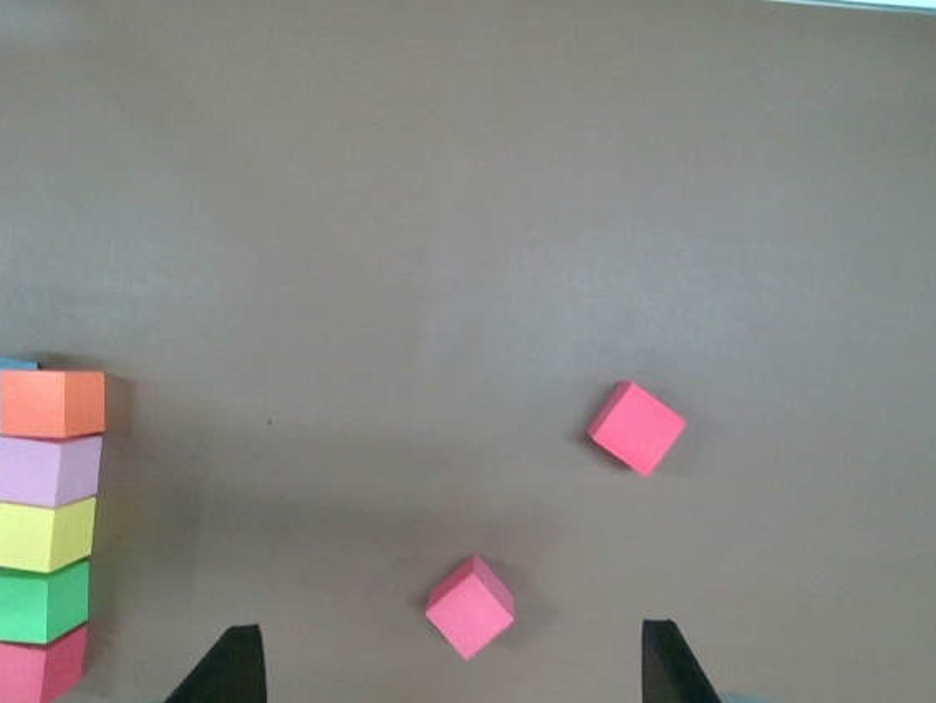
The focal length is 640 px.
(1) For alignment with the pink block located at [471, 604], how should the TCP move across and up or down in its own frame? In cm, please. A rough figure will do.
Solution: 1 centimetre left; 17 centimetres down
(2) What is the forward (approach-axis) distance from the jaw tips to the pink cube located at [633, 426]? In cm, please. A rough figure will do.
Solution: 40 centimetres
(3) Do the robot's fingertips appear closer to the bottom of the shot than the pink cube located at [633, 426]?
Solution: Yes
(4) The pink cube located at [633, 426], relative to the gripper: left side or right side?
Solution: Right
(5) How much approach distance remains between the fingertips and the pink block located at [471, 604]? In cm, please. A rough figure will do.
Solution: 40 centimetres
